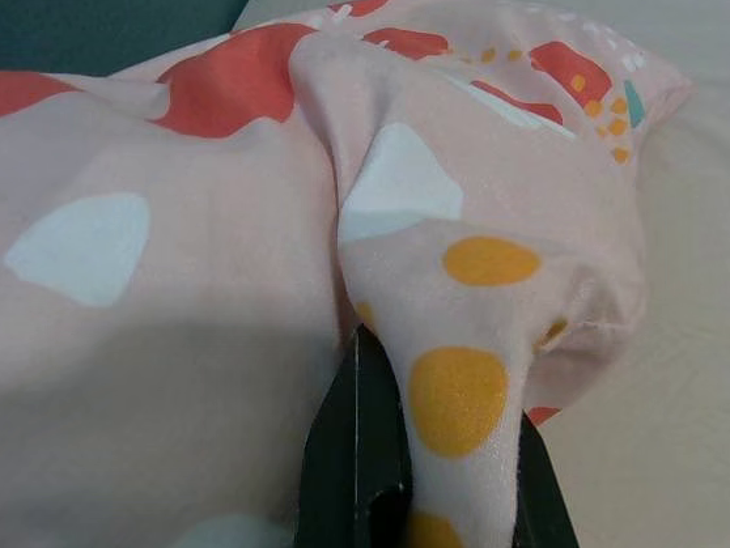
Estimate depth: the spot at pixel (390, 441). 6.9 centimeters.
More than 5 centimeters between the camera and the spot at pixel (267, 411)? Yes.
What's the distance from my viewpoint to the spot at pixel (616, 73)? 26.7 centimeters.
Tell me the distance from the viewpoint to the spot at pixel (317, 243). 10.6 centimeters.
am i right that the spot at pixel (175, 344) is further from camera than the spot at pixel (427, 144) No.
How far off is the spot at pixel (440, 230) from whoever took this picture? 9.7 centimeters.
